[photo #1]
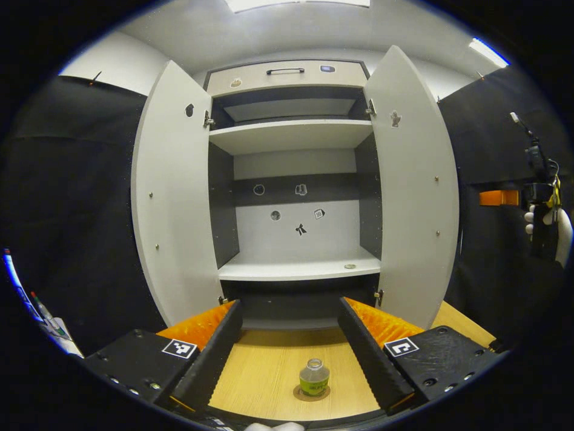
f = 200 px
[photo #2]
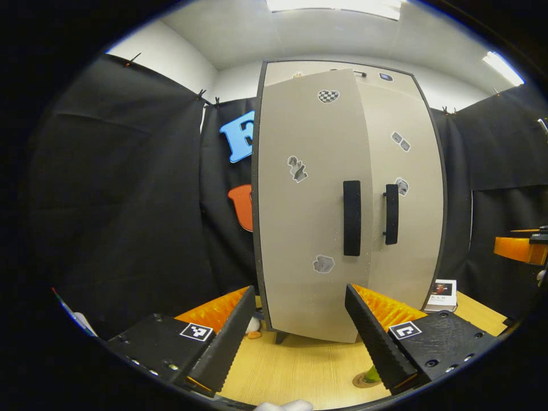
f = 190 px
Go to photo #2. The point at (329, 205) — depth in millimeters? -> ~362 millimeters
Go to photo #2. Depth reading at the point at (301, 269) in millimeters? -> ~413 millimeters
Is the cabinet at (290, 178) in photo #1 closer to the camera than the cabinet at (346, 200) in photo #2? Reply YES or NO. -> NO
